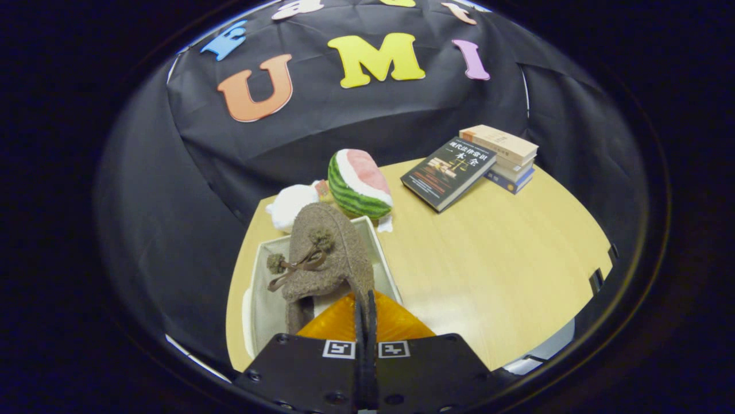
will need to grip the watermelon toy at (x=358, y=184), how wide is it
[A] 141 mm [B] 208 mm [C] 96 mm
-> A
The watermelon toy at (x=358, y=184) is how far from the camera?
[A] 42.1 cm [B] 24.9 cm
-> A
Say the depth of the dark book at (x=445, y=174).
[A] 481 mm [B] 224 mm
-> A
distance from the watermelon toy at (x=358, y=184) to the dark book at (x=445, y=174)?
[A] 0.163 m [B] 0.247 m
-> B
